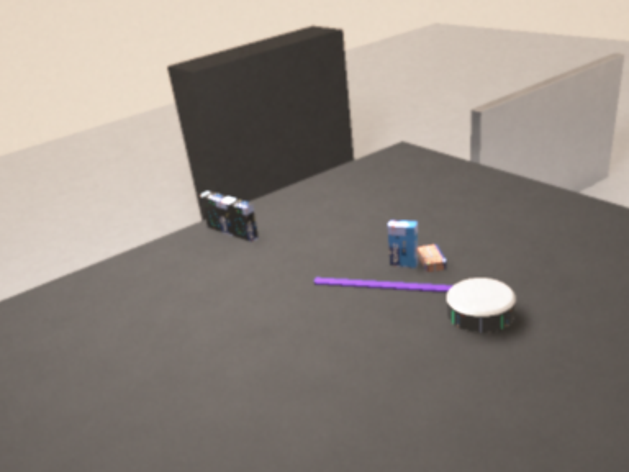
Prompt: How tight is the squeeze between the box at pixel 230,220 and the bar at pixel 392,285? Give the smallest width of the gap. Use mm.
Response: 186 mm

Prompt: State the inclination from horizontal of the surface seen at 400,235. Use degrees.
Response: 89 deg

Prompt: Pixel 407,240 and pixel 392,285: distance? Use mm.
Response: 76 mm

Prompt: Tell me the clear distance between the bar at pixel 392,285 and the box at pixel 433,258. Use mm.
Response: 39 mm

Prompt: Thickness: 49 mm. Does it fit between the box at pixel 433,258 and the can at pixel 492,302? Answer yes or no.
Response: yes

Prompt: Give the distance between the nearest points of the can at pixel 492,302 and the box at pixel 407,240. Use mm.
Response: 111 mm

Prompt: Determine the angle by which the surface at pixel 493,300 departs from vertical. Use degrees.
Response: 89 deg

